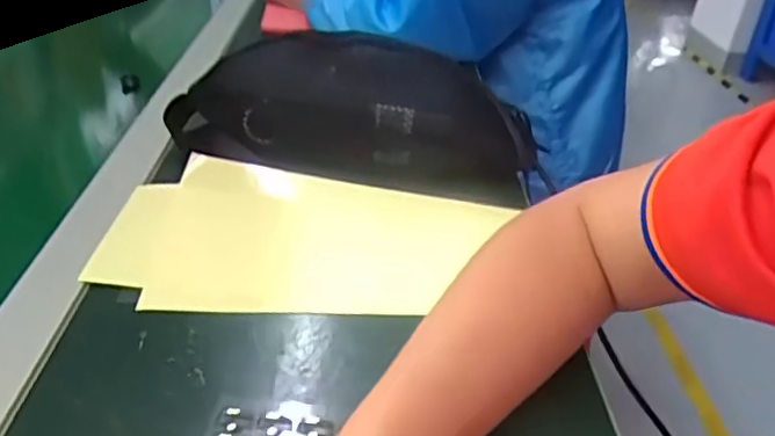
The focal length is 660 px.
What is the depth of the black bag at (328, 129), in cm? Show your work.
Endpoints: (170, 104), (533, 162)
True size ≈ 32.3 cm
Size in the image = √((533 − 170)² + (162 − 104)²) = 368 px
Depth = focal length × true size ÷ size in the image = 660 × 32.3 ÷ 368 = 57.9 cm
